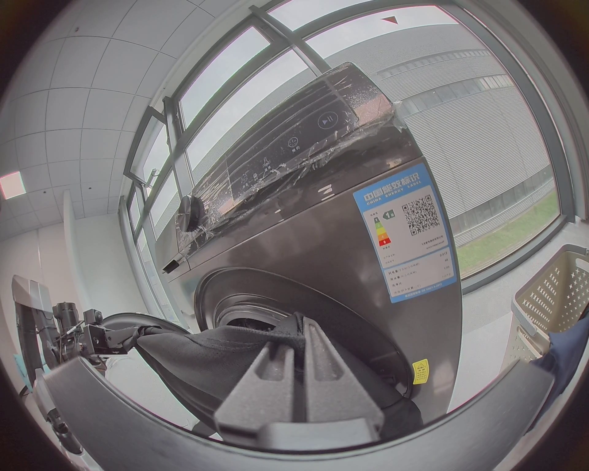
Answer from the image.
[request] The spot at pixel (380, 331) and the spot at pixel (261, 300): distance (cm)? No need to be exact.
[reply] Looks like 16 cm.
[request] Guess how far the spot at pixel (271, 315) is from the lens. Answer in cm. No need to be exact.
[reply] It's 21 cm away.
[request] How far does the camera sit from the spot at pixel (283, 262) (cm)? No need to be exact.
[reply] Somewhere near 18 cm.
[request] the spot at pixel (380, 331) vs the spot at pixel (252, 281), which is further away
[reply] The spot at pixel (252, 281) is further away.
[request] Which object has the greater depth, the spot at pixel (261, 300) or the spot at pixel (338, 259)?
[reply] It would be the spot at pixel (261, 300).
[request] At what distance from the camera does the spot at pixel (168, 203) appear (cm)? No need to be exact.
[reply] About 177 cm.
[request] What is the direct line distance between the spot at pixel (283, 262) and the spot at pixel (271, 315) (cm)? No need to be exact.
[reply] They're about 9 cm apart.
